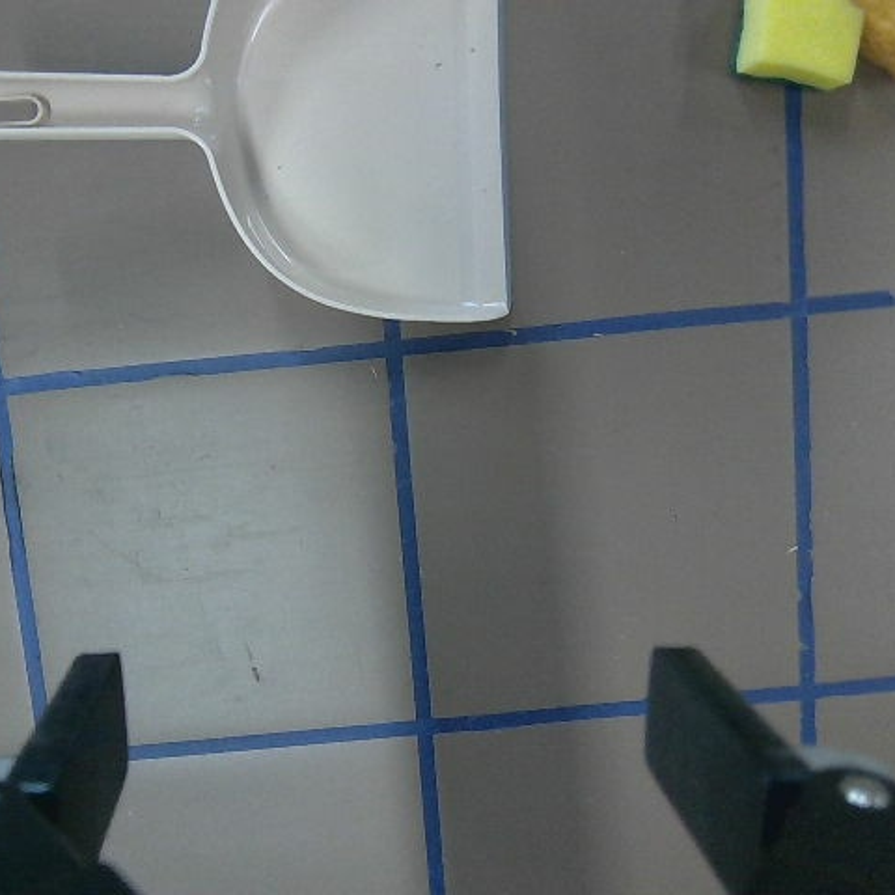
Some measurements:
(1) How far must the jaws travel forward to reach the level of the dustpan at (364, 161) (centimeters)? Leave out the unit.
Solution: 37
